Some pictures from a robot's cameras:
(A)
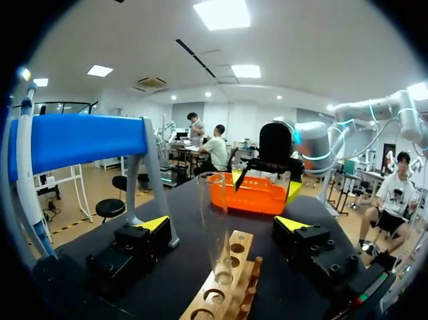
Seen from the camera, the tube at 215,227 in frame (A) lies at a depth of 0.1 m.
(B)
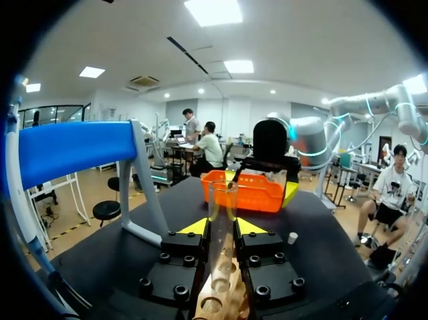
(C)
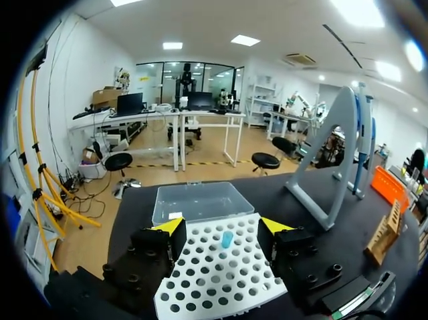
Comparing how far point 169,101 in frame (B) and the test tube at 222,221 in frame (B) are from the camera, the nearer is the test tube at 222,221 in frame (B).
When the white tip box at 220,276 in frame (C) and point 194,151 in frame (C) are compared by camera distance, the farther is point 194,151 in frame (C).
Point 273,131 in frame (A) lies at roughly 0.3 m from the camera.
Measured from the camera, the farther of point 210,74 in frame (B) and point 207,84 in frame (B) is point 207,84 in frame (B).
